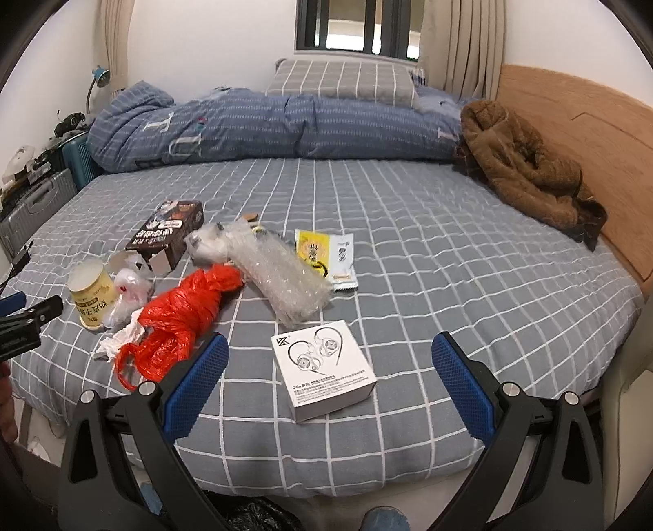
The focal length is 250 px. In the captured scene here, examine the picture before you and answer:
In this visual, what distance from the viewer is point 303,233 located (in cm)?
37.7

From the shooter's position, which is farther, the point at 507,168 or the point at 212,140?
the point at 212,140

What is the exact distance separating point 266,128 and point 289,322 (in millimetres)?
696

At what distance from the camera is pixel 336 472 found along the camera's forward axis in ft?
0.543

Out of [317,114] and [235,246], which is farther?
[317,114]

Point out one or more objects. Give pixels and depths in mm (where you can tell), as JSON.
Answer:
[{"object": "brown coat", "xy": [526, 163], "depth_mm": 587}, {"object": "black bin bag", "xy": [253, 515]}, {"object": "wooden headboard", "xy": [592, 134]}, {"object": "yellow sachet", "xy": [324, 255], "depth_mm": 358}, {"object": "white earphone box", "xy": [324, 375], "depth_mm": 184}]

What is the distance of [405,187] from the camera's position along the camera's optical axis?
63.2 centimetres

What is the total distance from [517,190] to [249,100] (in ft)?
2.977

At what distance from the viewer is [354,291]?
0.318 metres

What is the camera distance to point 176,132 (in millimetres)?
685

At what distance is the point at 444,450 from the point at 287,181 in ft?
2.139

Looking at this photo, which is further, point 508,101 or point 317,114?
point 508,101

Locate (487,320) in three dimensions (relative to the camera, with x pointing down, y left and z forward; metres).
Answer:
(0.070, -0.201, 0.277)

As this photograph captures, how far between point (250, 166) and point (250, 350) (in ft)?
2.140

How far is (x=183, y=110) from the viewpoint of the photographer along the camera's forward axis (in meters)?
0.676

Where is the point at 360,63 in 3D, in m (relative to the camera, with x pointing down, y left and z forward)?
(-0.921, -0.125, 0.864)

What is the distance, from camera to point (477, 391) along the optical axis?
0.067 meters

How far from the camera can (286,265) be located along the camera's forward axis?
0.955ft
